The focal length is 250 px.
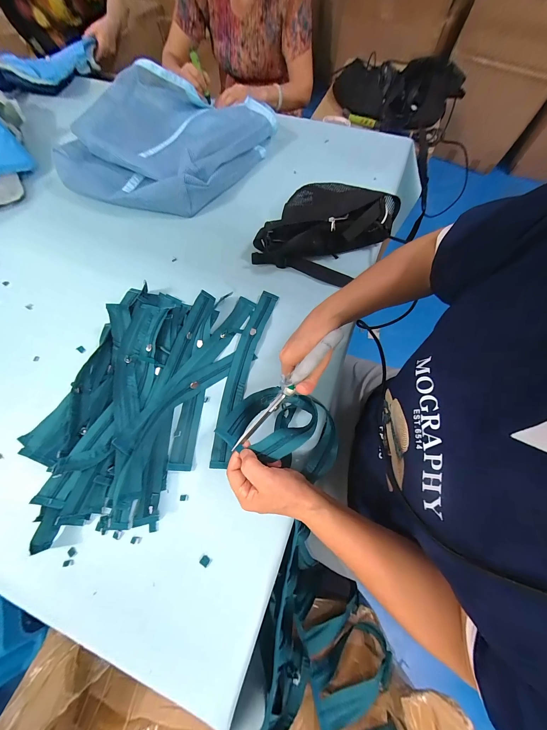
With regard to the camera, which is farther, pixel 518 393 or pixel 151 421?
pixel 151 421

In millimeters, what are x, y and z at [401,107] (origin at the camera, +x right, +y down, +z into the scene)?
(428, -858, 838)

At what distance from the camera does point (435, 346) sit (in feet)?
0.805

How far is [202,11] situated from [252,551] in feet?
4.438

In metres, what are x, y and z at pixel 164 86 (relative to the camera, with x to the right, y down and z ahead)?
(-0.293, -0.746, 0.674)

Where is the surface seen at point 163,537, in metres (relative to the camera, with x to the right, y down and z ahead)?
(-0.144, 0.225, 0.329)

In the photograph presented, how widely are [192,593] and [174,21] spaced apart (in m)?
1.377

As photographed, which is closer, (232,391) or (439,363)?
(439,363)

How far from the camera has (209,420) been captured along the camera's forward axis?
1.288 feet

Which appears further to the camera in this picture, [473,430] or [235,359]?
[235,359]

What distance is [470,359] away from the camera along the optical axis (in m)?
0.216

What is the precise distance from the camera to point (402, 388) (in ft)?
0.902

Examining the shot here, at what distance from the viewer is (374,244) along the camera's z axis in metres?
0.539

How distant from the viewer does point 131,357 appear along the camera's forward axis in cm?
41.3

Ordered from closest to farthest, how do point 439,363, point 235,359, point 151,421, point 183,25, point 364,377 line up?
point 439,363 < point 151,421 < point 235,359 < point 364,377 < point 183,25

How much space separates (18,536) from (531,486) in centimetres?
54.9

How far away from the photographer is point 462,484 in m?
0.195

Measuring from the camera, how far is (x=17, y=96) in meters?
0.757

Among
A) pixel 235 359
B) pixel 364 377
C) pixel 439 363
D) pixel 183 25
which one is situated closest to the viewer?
pixel 439 363

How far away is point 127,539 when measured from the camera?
328mm

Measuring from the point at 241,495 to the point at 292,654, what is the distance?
343 millimetres

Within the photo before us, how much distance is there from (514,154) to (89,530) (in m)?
2.941

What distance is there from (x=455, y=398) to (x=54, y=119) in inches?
47.91
